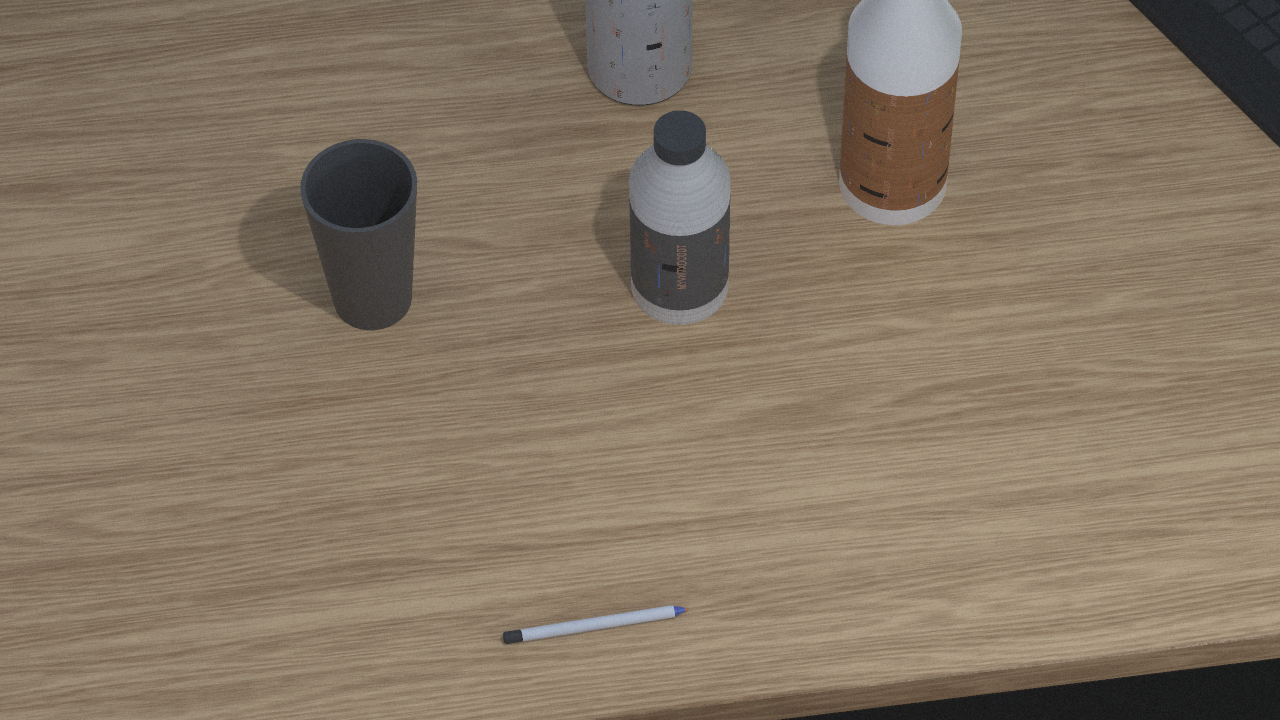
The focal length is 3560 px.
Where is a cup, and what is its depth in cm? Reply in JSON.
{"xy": [364, 228], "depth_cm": 204.0}
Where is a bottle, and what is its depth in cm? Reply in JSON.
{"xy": [679, 223], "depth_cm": 205.4}
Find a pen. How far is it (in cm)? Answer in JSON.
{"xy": [592, 624], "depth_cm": 201.3}
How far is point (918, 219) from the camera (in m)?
2.179
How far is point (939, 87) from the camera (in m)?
2.078
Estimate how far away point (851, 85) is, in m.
2.097
